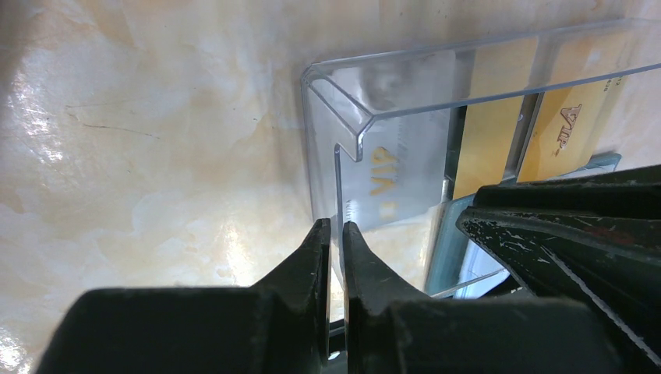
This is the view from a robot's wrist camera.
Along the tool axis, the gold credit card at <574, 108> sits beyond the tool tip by 7.5 cm.
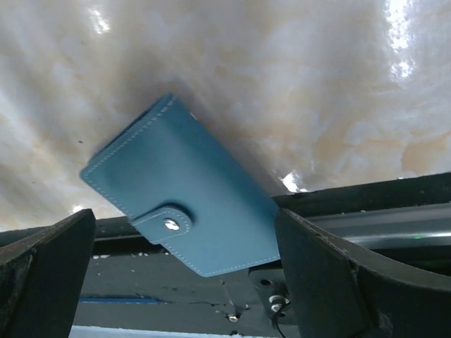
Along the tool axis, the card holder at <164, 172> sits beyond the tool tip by 1.3 cm.
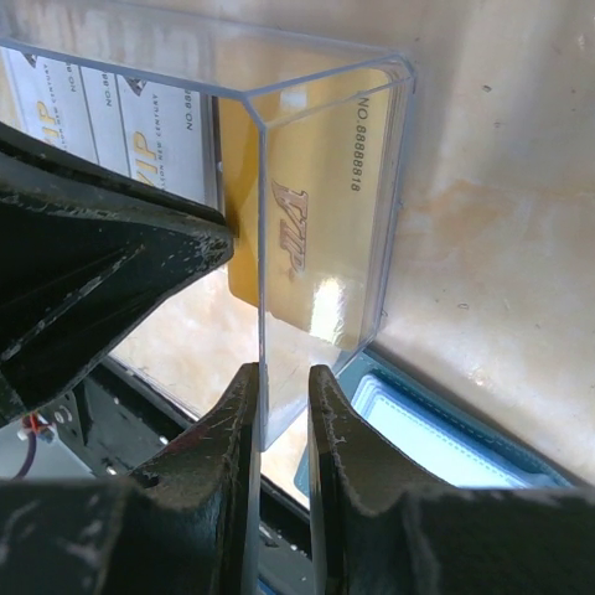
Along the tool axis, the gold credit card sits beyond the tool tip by 4.2 cm.
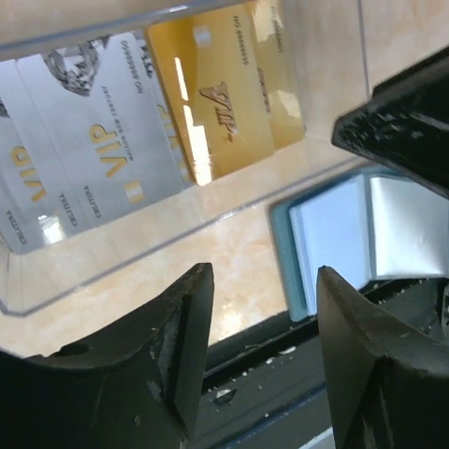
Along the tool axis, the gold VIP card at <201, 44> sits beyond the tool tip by 12.5 cm.
